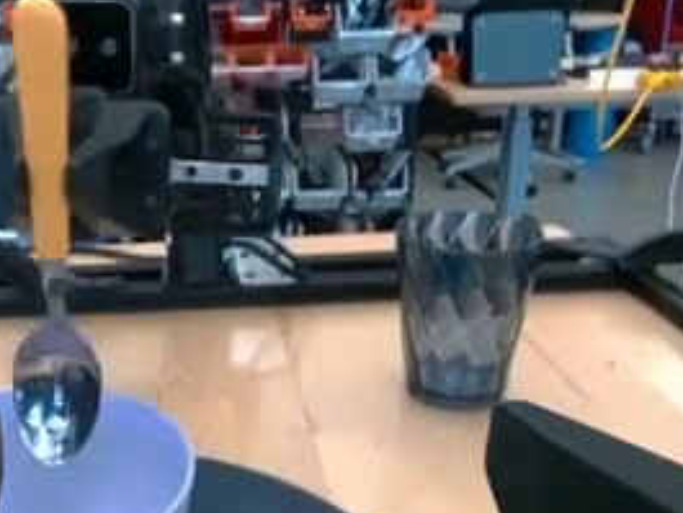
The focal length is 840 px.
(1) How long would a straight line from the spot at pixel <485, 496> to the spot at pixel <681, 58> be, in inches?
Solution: About 95.3 in
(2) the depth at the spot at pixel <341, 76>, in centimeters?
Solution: About 228.9 cm
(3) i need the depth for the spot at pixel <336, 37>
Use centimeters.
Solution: About 223.0 cm
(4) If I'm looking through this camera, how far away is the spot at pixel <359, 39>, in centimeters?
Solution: About 224.0 cm
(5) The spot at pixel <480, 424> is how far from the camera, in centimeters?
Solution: About 55.1 cm
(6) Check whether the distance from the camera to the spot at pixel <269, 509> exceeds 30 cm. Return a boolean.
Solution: True
